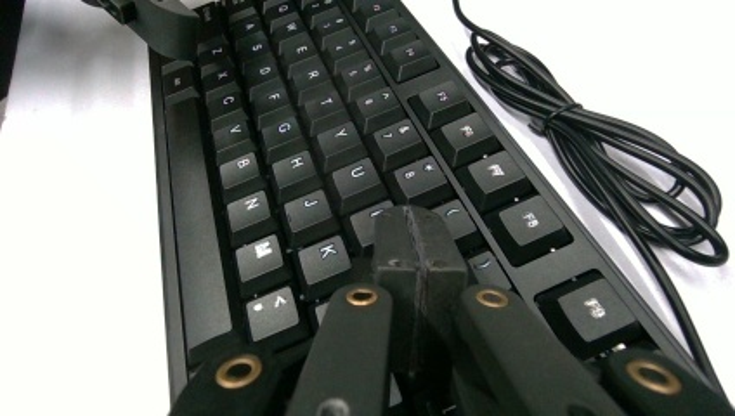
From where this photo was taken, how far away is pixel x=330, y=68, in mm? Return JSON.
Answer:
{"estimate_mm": 166}
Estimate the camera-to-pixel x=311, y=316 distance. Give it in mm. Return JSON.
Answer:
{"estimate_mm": 110}
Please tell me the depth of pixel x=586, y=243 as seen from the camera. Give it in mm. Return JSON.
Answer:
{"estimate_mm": 106}
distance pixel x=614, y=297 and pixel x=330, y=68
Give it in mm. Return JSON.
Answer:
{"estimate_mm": 135}
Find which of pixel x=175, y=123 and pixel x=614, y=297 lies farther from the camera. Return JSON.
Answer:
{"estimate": "pixel x=175, y=123"}
